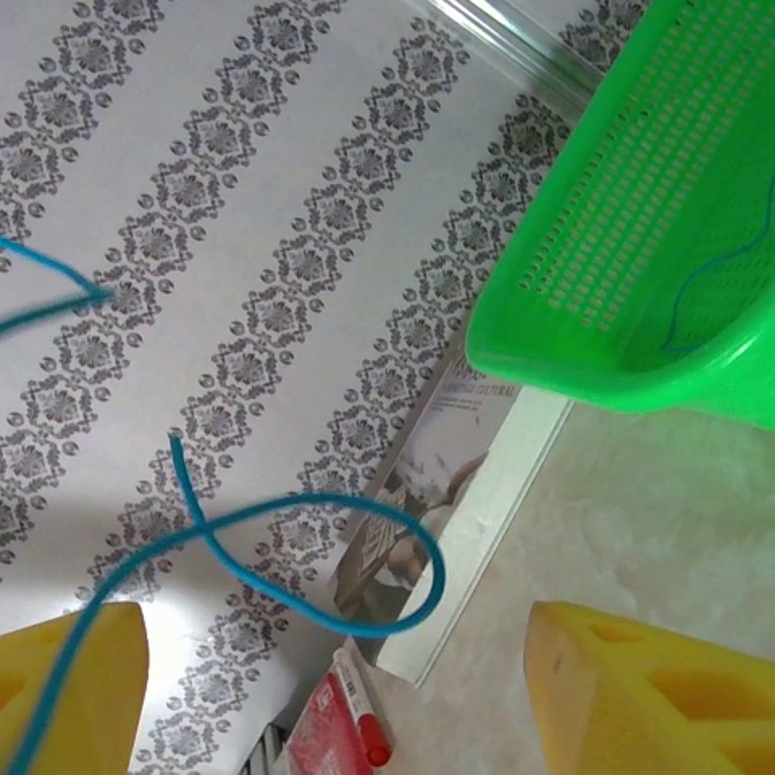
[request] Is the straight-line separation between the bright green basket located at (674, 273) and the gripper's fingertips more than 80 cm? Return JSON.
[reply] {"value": false}
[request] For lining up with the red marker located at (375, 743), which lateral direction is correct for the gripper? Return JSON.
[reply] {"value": "right"}
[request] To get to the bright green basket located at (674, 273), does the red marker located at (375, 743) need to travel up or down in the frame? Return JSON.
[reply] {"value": "up"}
